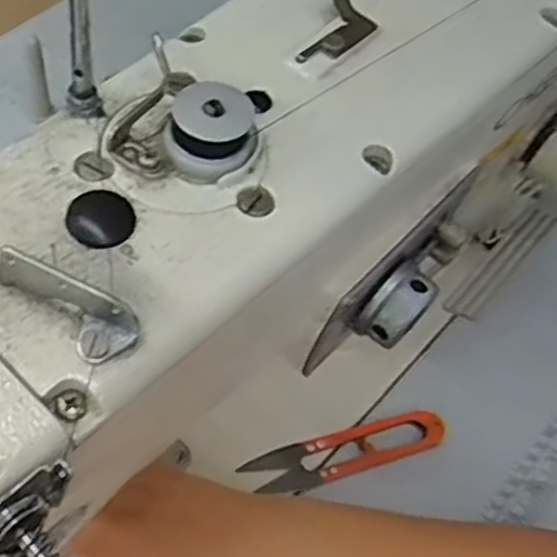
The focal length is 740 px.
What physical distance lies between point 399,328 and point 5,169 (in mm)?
177

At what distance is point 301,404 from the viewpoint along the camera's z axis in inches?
18.11

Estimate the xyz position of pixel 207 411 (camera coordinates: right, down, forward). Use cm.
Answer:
(-4.2, 7.7, 43.0)

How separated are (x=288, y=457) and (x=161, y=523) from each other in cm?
11.4

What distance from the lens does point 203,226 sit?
223mm

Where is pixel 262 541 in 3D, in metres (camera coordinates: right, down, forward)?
(-0.008, 0.114, 0.327)

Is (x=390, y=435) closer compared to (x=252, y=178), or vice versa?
(x=252, y=178)

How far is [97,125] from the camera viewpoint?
238mm

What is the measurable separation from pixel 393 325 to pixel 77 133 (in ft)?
0.52

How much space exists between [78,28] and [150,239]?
0.220ft

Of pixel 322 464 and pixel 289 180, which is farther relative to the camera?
pixel 322 464

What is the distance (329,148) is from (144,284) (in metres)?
0.08

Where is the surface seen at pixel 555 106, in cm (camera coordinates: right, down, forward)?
(13.6, -8.7, 41.3)

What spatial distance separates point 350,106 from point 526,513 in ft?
0.92

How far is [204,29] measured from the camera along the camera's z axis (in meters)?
0.27

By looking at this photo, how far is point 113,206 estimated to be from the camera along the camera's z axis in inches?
8.75

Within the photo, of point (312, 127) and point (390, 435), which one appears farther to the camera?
point (390, 435)

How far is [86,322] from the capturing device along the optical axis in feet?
0.64

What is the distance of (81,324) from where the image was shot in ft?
0.64

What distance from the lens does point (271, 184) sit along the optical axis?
23.8 centimetres

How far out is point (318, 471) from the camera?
42.5 centimetres
